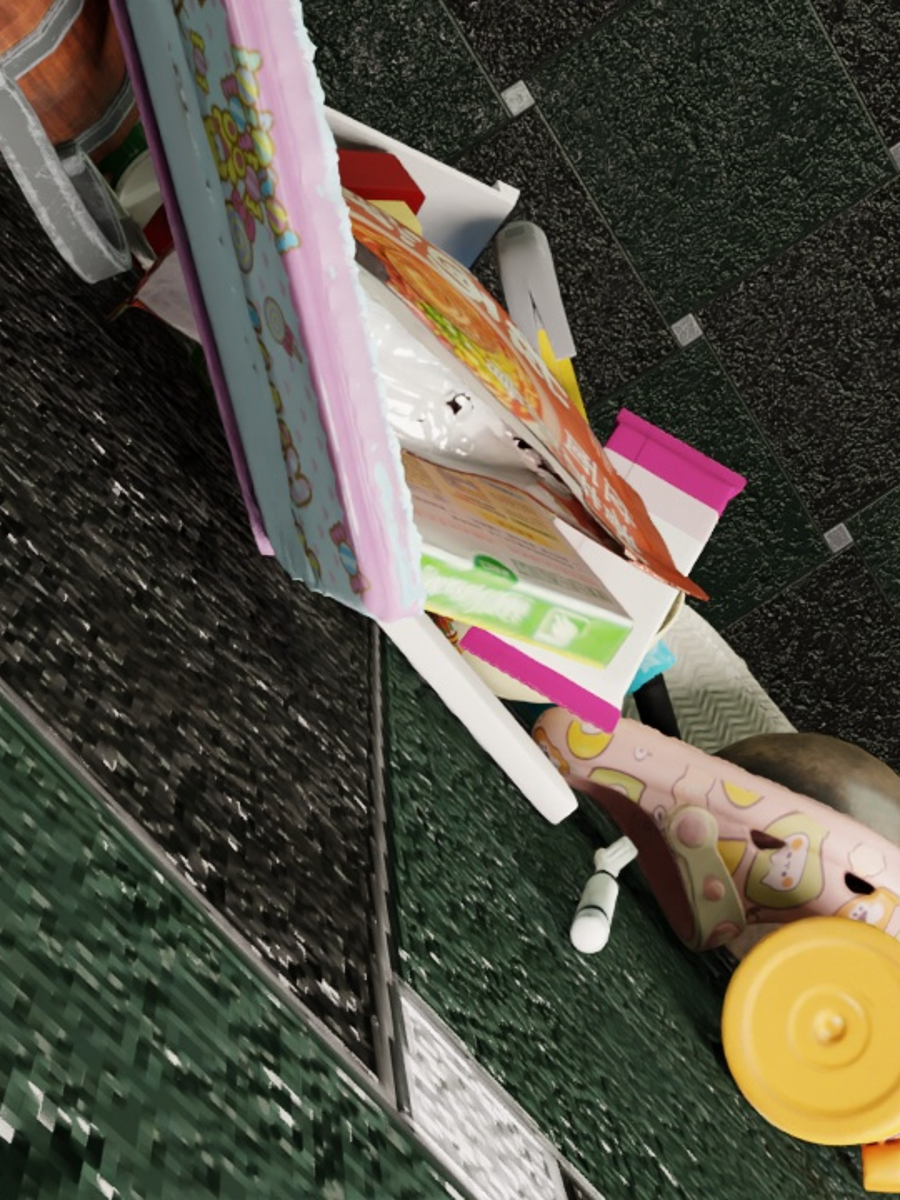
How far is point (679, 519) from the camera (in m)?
0.651
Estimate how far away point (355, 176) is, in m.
0.702
